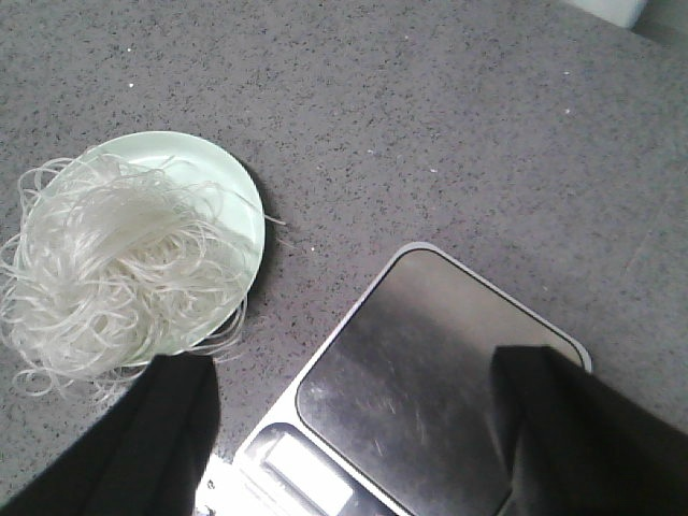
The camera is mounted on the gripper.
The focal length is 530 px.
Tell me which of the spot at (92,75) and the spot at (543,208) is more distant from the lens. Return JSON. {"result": "spot at (92,75)"}
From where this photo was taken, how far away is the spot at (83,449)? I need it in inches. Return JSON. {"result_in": 3.1}
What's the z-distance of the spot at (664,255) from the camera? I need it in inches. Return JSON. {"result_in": 15.1}
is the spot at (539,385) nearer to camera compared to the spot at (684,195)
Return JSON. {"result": true}
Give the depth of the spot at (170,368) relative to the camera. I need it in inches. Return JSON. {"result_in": 3.9}
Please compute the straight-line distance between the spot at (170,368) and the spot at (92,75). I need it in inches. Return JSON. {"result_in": 17.6}
